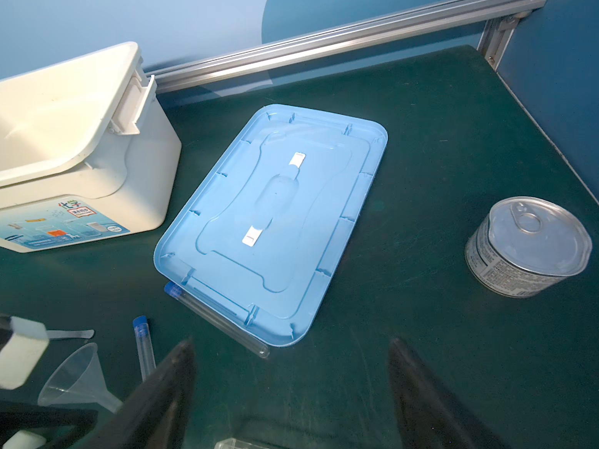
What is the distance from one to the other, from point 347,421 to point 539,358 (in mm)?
182

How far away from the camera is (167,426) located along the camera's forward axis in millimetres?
82

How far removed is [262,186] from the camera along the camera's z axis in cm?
39.8

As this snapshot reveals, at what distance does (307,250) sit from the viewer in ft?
1.105

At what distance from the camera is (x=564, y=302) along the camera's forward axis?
27.3 centimetres

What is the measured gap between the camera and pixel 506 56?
18.71 inches

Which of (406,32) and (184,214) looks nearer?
(184,214)

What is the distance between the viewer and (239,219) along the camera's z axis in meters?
0.376

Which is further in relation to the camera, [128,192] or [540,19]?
[540,19]

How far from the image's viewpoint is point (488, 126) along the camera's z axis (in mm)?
386

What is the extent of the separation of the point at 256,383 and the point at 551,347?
0.281 metres

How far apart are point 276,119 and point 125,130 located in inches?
9.82

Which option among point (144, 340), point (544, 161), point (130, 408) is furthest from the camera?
point (544, 161)

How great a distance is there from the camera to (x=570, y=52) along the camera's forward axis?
1.203ft

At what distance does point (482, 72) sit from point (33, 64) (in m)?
0.852

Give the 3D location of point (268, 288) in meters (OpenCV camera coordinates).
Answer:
(-0.039, 0.073, 0.323)

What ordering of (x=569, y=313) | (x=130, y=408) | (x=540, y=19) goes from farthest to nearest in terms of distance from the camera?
(x=540, y=19)
(x=569, y=313)
(x=130, y=408)

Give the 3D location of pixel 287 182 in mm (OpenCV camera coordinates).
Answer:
(-20, -63, 393)

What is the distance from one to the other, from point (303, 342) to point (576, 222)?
0.900 ft

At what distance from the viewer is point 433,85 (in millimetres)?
446

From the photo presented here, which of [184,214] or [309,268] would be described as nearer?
[309,268]

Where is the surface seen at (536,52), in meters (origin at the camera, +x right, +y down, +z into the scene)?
(0.381, -0.259, 0.418)

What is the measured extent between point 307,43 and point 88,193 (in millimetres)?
398
